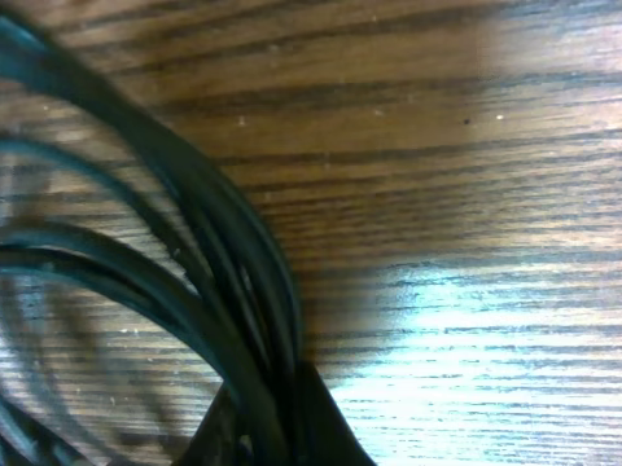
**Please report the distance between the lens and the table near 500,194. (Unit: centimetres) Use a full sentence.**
Measured from the camera, the table near 500,194 is 7.2 centimetres away.

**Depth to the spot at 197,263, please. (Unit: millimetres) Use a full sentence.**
In this image, the depth of the spot at 197,263 is roughly 83 millimetres.

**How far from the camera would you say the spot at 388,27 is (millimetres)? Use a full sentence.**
The camera is separated from the spot at 388,27 by 63 millimetres.

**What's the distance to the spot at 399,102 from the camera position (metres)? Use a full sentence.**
Relative to the camera, the spot at 399,102 sits at a depth of 0.067 metres.

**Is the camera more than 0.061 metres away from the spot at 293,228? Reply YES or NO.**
YES

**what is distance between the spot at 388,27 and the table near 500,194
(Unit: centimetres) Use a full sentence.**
Between the spot at 388,27 and the table near 500,194, the distance is 3.3 centimetres.

